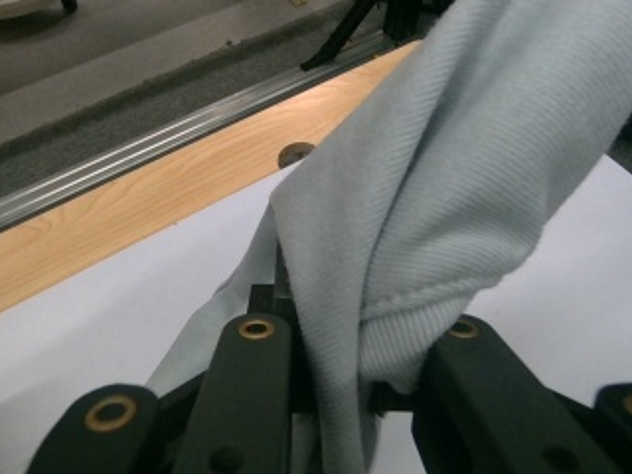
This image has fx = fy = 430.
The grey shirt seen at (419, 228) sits 7.0 cm from the camera.
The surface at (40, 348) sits 32.7 cm from the camera.
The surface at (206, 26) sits 147.6 cm from the camera.
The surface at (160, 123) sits 126.0 cm from the camera.
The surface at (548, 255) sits 38.4 cm from the camera.
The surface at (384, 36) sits 148.8 cm from the camera.
